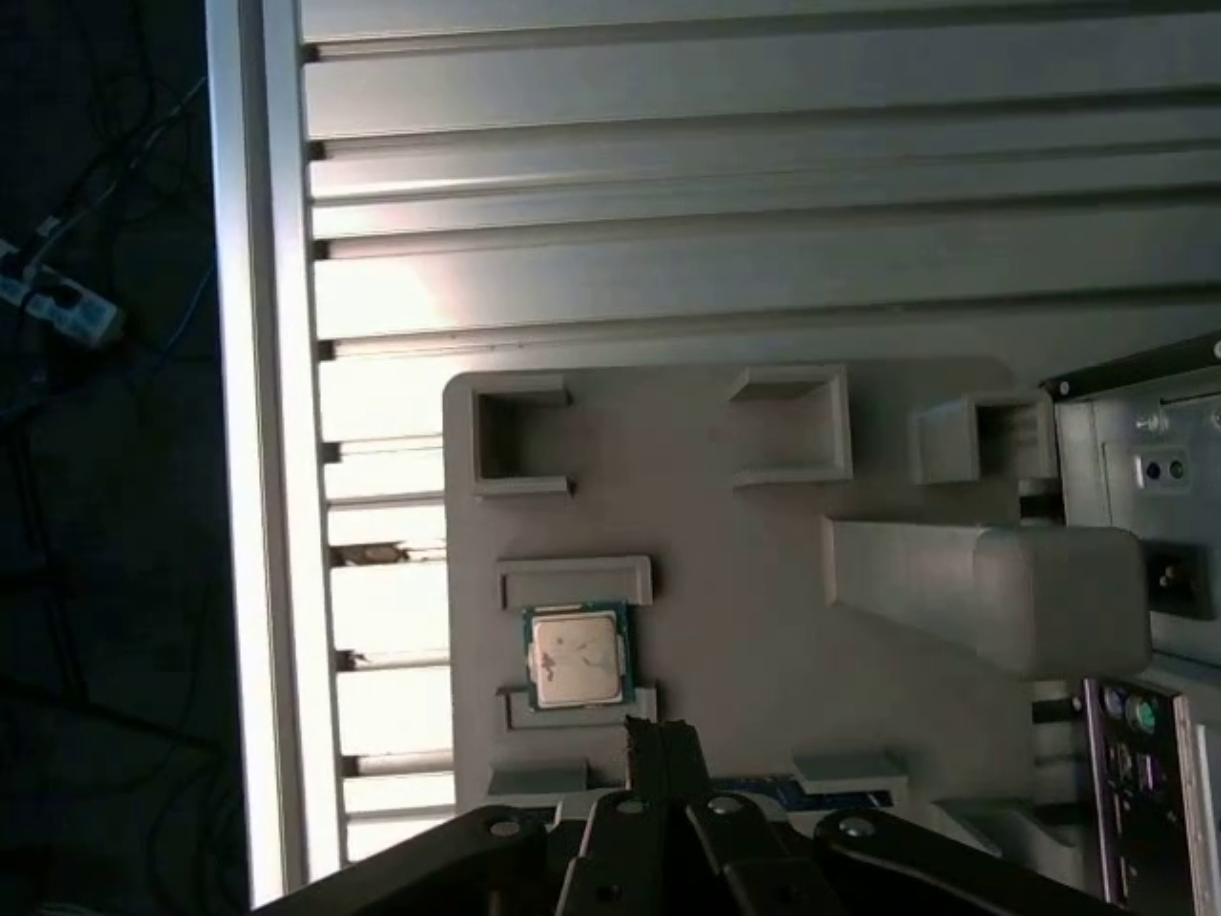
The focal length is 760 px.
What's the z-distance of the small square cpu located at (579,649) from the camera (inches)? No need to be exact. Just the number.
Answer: 11
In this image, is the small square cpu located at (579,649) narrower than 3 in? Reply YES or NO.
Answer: YES
